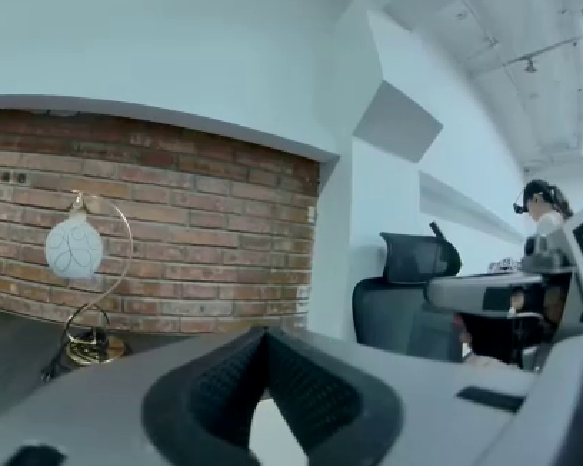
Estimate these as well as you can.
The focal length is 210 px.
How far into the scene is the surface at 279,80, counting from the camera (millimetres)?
Roughly 636 millimetres
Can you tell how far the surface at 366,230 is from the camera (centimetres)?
Roughly 72.1 centimetres
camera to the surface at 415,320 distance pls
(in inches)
Roughly 24.4 inches
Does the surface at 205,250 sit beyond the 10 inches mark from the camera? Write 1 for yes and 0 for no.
1
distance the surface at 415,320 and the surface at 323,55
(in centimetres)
Roughly 104.8 centimetres
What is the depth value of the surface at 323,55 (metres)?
Roughly 0.738 metres
